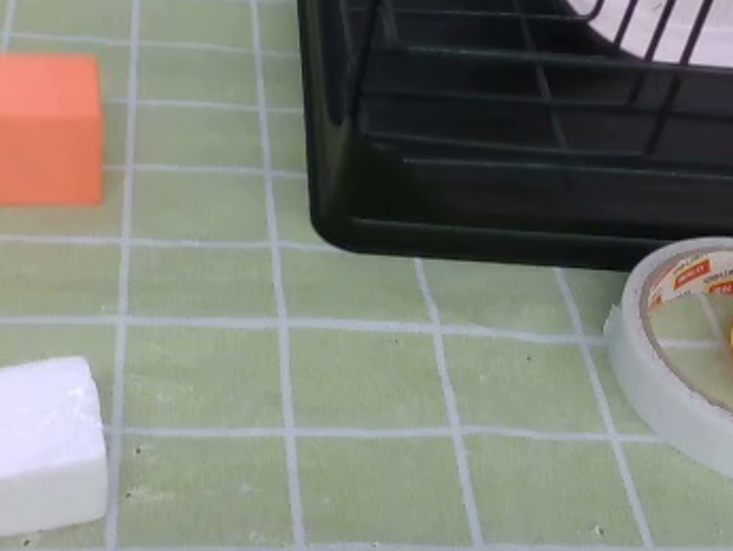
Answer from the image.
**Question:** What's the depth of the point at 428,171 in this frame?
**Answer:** Looks like 42.1 centimetres.

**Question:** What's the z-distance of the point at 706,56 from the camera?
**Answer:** About 49.9 centimetres.

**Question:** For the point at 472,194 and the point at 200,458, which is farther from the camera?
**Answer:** It would be the point at 472,194.

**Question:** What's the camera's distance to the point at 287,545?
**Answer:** Close to 34.0 centimetres.

